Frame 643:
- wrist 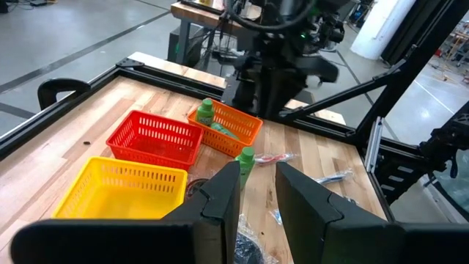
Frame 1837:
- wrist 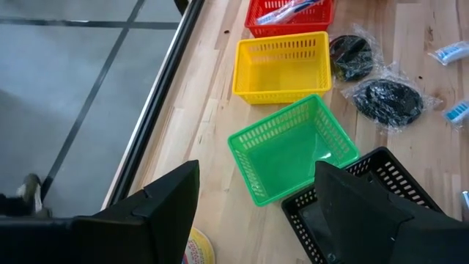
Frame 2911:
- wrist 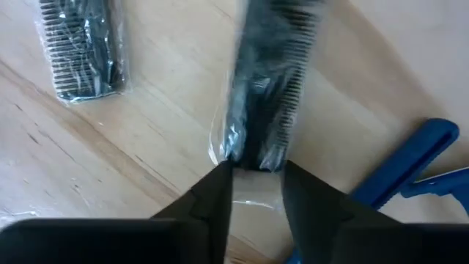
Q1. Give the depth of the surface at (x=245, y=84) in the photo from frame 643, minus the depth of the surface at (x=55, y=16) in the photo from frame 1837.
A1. -1691 millimeters

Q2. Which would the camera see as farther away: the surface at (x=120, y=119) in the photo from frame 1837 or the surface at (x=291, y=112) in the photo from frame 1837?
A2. the surface at (x=120, y=119) in the photo from frame 1837

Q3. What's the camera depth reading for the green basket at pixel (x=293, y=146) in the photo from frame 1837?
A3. around 384 millimeters

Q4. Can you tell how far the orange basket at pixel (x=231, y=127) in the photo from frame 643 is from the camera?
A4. around 605 millimeters

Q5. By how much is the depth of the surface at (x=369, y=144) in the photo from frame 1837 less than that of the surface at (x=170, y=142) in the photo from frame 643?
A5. 149 millimeters

